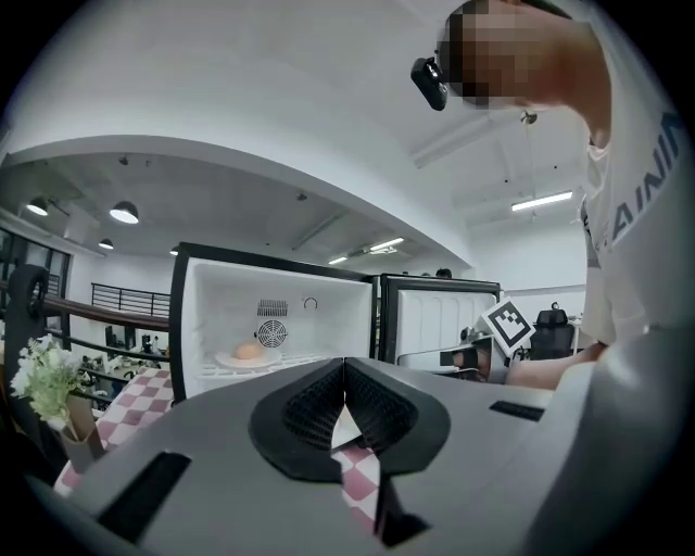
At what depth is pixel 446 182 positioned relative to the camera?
250.3cm

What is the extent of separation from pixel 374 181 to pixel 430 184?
1662mm

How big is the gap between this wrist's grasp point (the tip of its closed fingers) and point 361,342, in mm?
308

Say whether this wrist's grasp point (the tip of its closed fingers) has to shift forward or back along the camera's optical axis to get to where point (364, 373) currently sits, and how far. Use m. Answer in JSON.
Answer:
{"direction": "back", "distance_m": 0.024}

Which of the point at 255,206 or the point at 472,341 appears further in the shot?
the point at 255,206

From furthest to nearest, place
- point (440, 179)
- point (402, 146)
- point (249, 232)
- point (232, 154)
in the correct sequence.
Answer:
point (249, 232), point (440, 179), point (402, 146), point (232, 154)

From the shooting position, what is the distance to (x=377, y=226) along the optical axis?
3.709m

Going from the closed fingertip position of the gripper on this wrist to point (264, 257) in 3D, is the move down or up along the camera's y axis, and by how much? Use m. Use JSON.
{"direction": "up", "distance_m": 0.088}

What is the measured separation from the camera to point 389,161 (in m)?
1.875

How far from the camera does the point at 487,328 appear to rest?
16.2cm

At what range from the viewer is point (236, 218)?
3.108 m

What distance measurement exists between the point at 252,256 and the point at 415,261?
498.5cm

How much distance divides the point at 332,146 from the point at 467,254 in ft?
12.120

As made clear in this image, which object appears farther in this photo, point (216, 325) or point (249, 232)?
point (249, 232)

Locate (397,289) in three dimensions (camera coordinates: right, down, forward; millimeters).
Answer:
(124, 25, 365)

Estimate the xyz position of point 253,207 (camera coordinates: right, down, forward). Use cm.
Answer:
(-177.0, -139.5, 285.3)

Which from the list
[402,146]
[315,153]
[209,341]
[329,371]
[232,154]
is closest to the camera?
[329,371]

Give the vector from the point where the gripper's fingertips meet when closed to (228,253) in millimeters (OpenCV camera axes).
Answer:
(-187, -93, 114)

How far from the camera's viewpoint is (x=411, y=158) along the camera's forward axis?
2.233 m

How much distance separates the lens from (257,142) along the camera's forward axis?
93.5cm

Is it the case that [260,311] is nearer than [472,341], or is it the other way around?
[472,341]

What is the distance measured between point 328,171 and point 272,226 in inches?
109.38

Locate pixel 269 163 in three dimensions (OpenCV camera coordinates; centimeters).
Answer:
(-54.6, -85.7, 101.1)

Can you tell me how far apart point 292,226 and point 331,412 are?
397.3 centimetres

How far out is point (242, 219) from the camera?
10.484 ft

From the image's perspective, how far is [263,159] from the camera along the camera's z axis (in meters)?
0.966

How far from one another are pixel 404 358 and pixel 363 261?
208.67 inches
